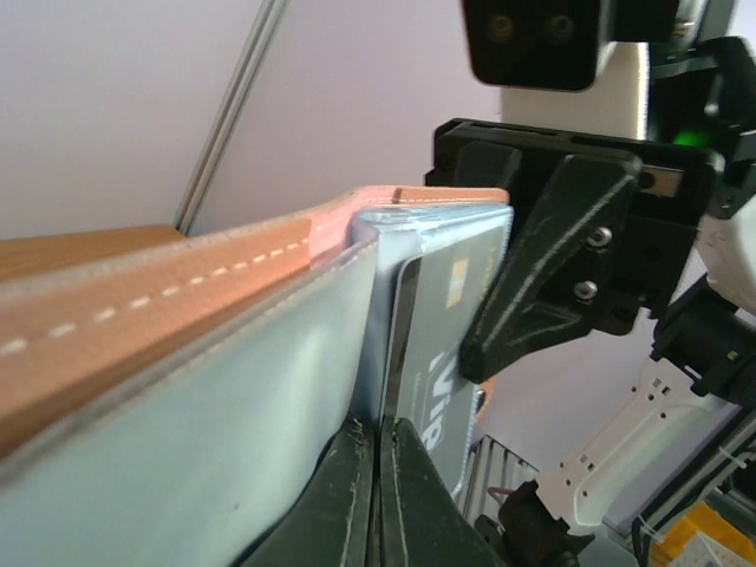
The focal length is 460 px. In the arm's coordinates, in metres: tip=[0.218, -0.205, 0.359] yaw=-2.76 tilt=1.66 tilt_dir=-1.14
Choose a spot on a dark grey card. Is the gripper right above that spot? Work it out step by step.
Dark grey card: pixel (443, 354)
Spot straight below the gripper: (377, 443)
Offset right in the image ≈ 0.010 m
Offset up in the image ≈ 0.021 m
Image right, in the arm's axes = (cos(yaw), sin(yaw)) = (cos(-2.76), sin(-2.76)) = (-0.928, -0.372)
Image up, in the arm's axes = (-sin(yaw), cos(yaw)) = (0.372, -0.928)
Move = offset right × image right + offset up × image up = 0.010 × (-0.928, -0.372) + 0.021 × (0.372, -0.928) = (-0.001, -0.023) m
Goal = tip + move = (0.218, -0.205) + (-0.001, -0.023) = (0.217, -0.228) m
Distance to move = √((-0.001)² + (-0.023)²) = 0.023 m
Lined up (within 0.02 m)? 0.023 ≥ 0.02, so no
